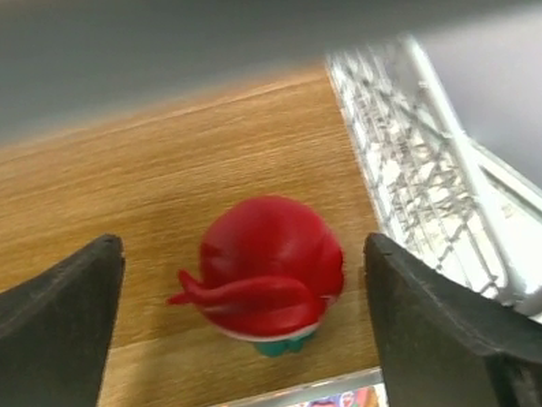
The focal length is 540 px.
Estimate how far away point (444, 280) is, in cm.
10.4
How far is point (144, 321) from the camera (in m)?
0.16
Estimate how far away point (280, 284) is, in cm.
11.4
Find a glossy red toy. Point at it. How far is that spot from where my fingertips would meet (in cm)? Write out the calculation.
Where the fingertips would meet: pixel (241, 246), depth ≈ 14.9 cm
Glossy red toy: pixel (262, 275), depth ≈ 11.7 cm
Ahead = object depth − fingertip depth = 11.7 − 14.9 = -3.2 cm
Right of the fingertips ≈ 0.6 cm
Down from the fingertips ≈ 0.2 cm
Total distance = √(ahead² + right² + down²) = √((-3.2)² + 0.6² + 0.2²) = 3.3 cm
